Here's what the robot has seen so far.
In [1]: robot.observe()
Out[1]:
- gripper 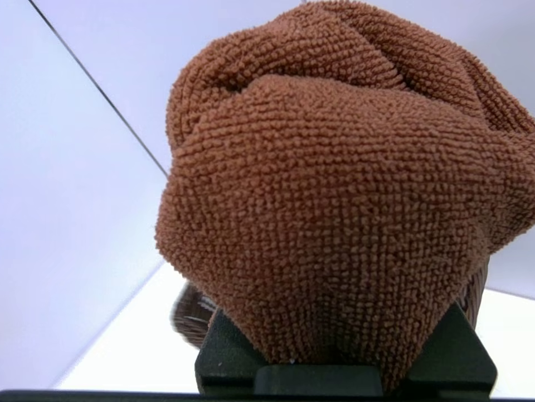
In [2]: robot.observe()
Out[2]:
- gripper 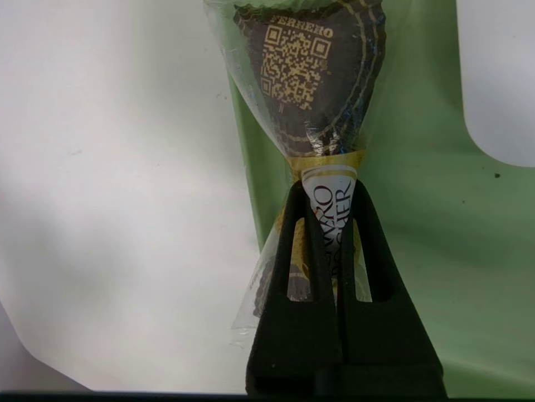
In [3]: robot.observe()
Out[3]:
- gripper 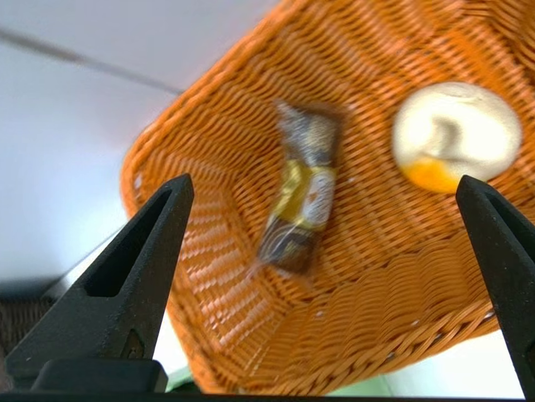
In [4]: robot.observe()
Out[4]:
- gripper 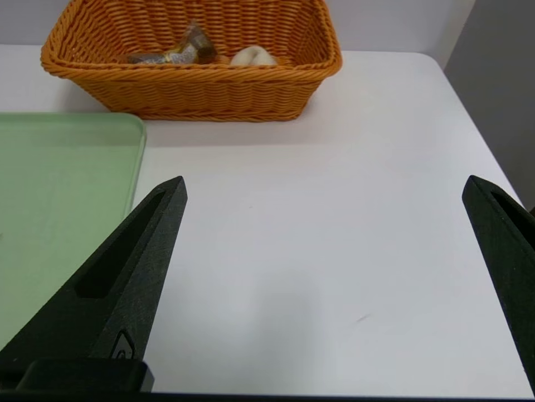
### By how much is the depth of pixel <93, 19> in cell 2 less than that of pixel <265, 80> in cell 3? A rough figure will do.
52 mm.

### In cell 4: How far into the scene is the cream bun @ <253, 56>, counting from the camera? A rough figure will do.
440 mm.

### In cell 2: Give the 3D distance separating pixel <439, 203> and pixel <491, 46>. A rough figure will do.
58 mm.

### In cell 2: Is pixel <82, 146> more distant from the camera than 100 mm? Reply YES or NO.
YES.

